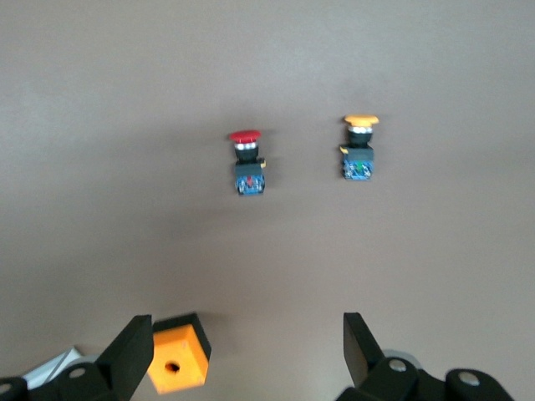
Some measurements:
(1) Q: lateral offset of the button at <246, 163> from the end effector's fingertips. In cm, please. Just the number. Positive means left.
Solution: +1.5
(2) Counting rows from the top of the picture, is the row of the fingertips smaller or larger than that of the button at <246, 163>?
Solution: larger
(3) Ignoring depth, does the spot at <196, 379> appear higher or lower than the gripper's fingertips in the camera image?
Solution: lower
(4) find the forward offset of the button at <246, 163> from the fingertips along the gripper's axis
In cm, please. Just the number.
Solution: 24.4
